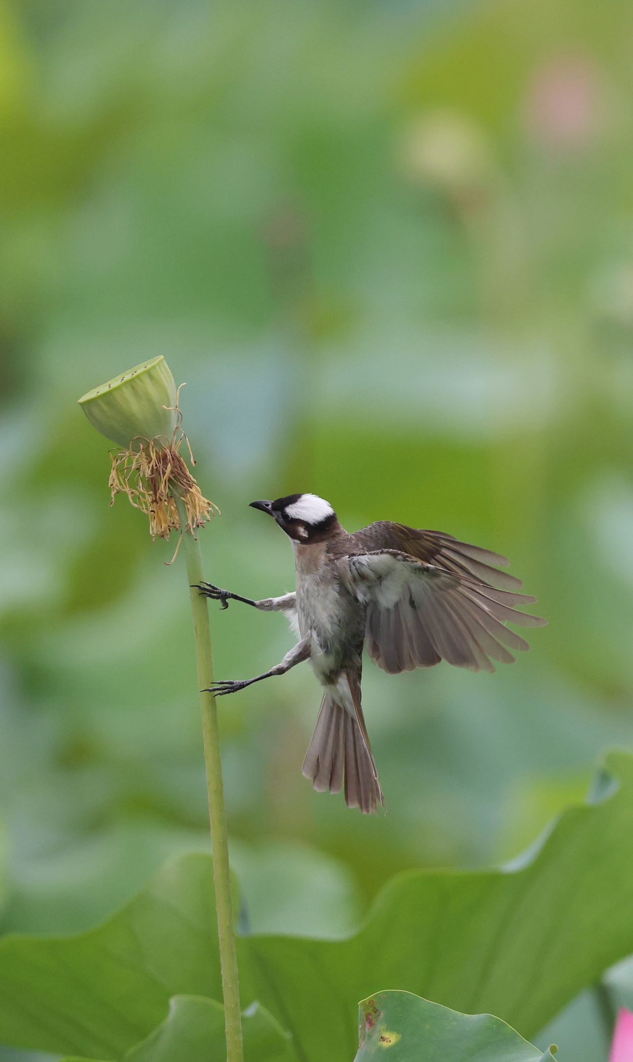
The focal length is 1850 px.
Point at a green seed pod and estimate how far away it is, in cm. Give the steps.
Location: (135, 405)
Edges: (90, 423), (175, 389)
Size in the image = √((175 − 90)² + (423 − 389)²) = 92 px
Physical size ≈ 5.0 cm
Distance from the camera = focal length × physical size / size in the image = 1850 × 5.0 / 92 = 100.5 cm
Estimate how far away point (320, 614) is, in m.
1.248
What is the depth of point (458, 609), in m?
1.243
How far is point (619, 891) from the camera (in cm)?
131.9
